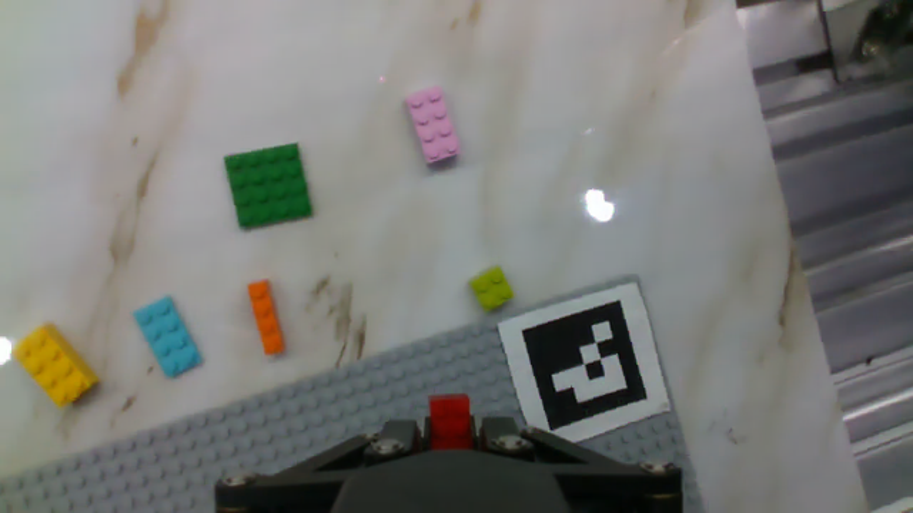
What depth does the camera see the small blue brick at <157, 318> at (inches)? Approximately 11.3 inches.
